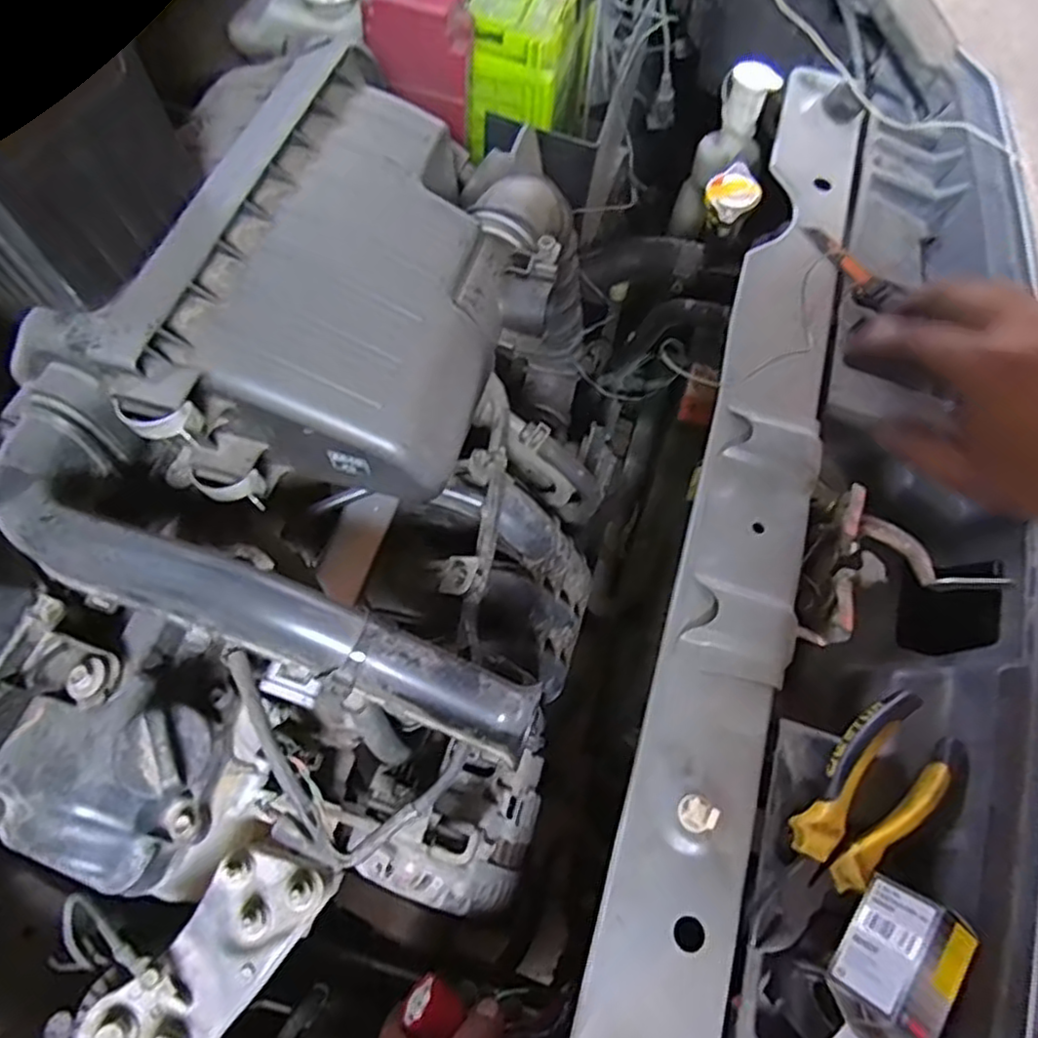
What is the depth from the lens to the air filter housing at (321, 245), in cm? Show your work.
Edges: (360, 73), (114, 393)
True span across the line of sight ~ 23.6 cm
Span in the image = sqrt((360 - 114)**2 + (393 - 73)**2) = 404 px
Focal length ~ 680 px
Distance = focal length * true span / span in the image = 680 * 23.6 / 404 = 39.7 cm
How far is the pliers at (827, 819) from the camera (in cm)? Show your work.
Edges: (920, 703), (750, 930)
True span across the line of sight ~ 15.0 cm
Span in the image = sqrt((920 - 750)**2 + (930 - 703)**2) = 284 px
Distance = focal length * true span / span in the image = 680 * 15.0 / 284 = 35.9 cm
